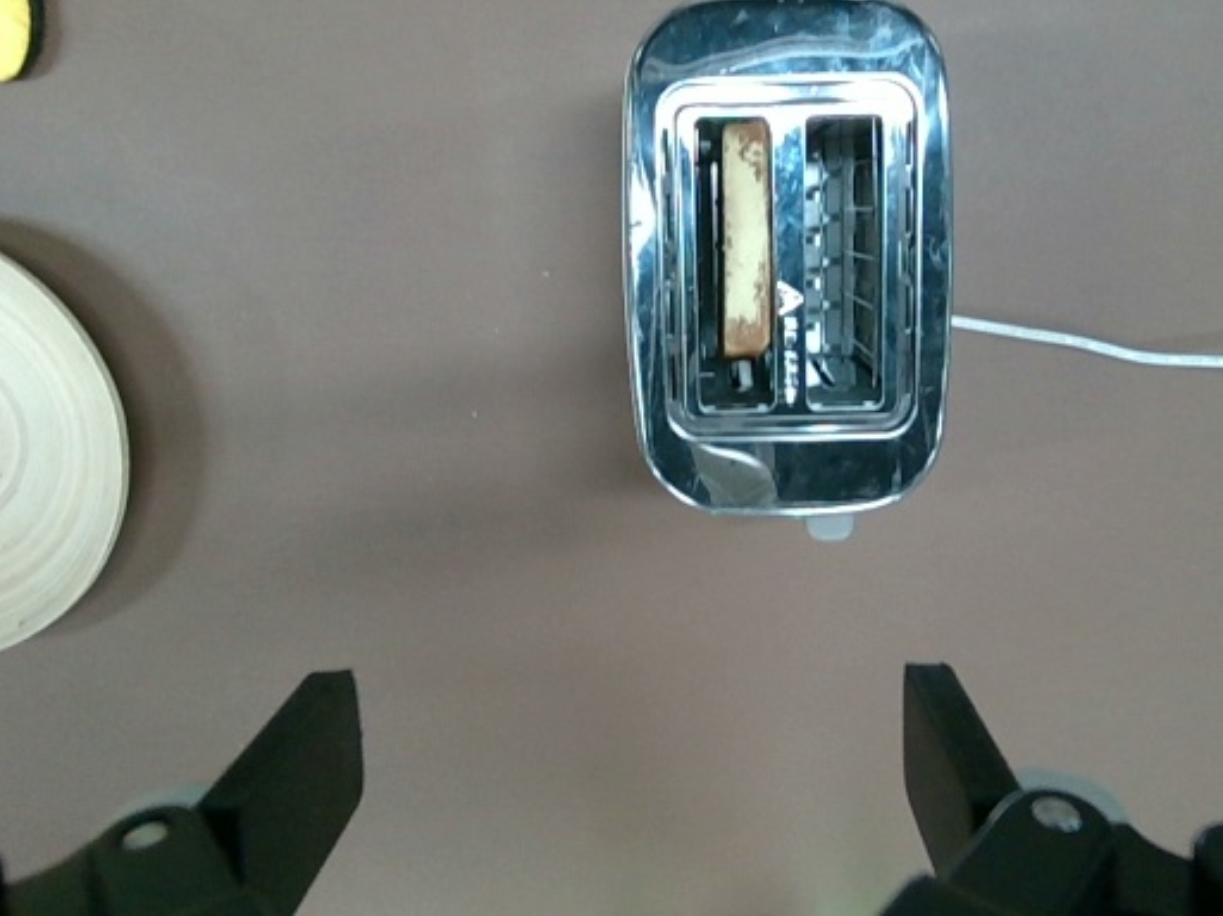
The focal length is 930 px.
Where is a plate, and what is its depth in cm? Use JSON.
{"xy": [25, 409], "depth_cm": 59.8}
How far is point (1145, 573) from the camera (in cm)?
63.8
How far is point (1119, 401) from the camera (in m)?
0.621
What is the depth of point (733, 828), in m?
0.675
